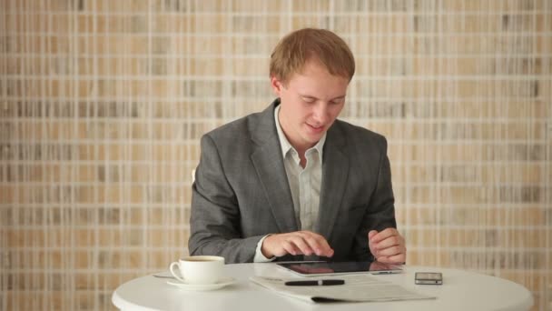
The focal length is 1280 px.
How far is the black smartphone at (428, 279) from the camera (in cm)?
283.2
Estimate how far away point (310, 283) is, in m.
2.772
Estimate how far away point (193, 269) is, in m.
2.732
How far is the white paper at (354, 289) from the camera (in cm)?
267.9
